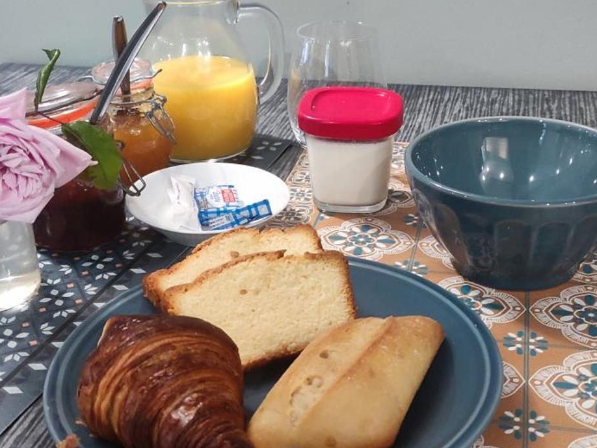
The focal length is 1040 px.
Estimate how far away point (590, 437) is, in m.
0.560
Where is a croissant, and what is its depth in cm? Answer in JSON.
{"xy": [171, 398], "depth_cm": 50.5}
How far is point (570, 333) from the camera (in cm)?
65.6
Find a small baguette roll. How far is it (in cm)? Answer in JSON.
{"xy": [345, 389], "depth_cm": 52.5}
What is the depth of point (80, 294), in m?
0.706
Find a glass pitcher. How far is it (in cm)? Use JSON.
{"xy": [206, 61], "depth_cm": 91.9}
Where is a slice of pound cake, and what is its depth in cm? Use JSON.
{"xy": [268, 302], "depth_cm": 63.3}
